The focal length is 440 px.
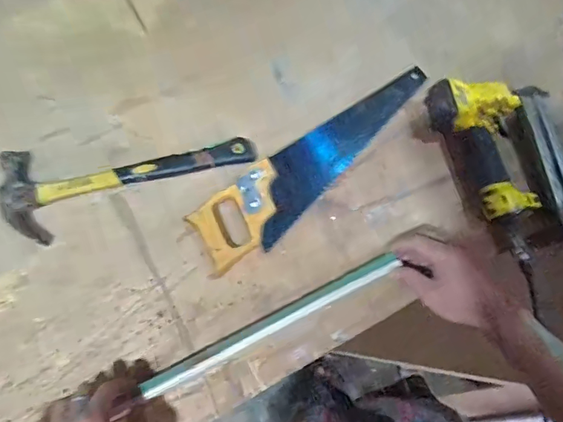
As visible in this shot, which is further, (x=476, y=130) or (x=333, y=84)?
(x=333, y=84)

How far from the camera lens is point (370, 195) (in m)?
0.596

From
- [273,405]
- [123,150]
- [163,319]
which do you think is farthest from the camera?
[273,405]

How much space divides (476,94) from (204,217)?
40.7 cm

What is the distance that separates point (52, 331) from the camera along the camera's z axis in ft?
1.839

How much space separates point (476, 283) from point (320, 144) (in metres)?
0.271

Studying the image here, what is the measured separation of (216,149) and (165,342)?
260 millimetres

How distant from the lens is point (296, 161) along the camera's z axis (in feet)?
1.971

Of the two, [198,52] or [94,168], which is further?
[198,52]

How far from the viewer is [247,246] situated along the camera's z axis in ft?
1.887

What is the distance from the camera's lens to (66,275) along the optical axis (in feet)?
1.900

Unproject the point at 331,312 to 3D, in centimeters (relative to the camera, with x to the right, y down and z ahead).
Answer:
(6.4, 12.8, 55.1)

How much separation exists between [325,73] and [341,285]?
331 millimetres

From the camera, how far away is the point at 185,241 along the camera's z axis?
0.582 m

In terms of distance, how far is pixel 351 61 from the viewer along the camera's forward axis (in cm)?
67.7

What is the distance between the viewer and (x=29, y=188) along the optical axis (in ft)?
1.927

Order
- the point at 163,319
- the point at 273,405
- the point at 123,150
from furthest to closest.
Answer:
the point at 273,405, the point at 123,150, the point at 163,319

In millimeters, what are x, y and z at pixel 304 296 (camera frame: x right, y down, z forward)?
(30, 111, 569)

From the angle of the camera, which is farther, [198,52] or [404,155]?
[198,52]

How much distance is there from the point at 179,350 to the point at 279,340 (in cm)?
12.3

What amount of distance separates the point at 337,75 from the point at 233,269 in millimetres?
339

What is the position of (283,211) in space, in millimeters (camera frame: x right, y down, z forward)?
(4, 0, 583)

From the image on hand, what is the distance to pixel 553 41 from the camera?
2.127ft
